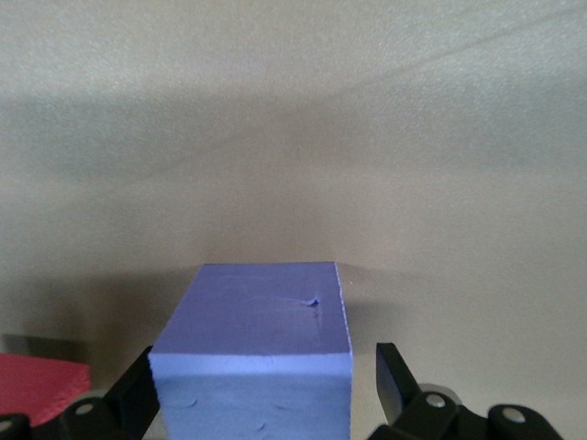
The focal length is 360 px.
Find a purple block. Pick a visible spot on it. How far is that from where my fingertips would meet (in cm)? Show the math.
Where the fingertips would meet: at (272, 350), depth ~ 16.4 cm
Purple block: at (261, 353), depth ~ 9.9 cm
Ahead = object depth - fingertip depth = 9.9 - 16.4 = -6.5 cm
Right of the fingertips ~ 0.1 cm
Down from the fingertips ~ -2.3 cm
Straight-line distance = sqrt(ahead**2 + right**2 + down**2) = sqrt((-6.5)**2 + 0.1**2 + (-2.3)**2) = 6.9 cm
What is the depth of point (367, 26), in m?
0.12
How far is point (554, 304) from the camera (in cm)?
15.8
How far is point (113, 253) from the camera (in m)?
0.15
